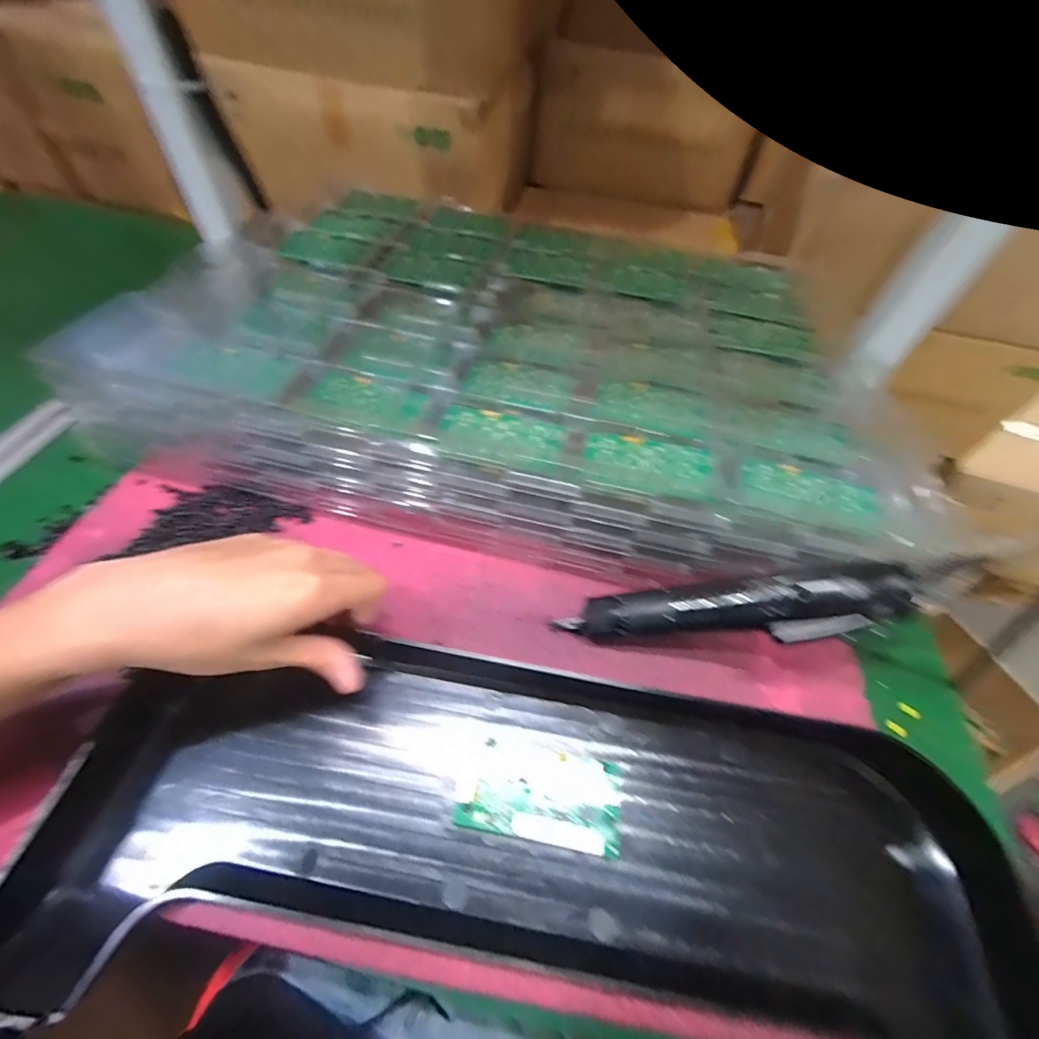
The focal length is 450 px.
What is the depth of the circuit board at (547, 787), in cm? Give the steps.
Edge pixels: (458, 774), (621, 810)
Physical size ≈ 10.2 cm
Size in pixels = √((621 − 458)² + (810 − 774)²) = 167 px
Distance from the camera = focal length × physical size ÷ size in pixels = 450 × 10.2 ÷ 167 = 27.5 cm
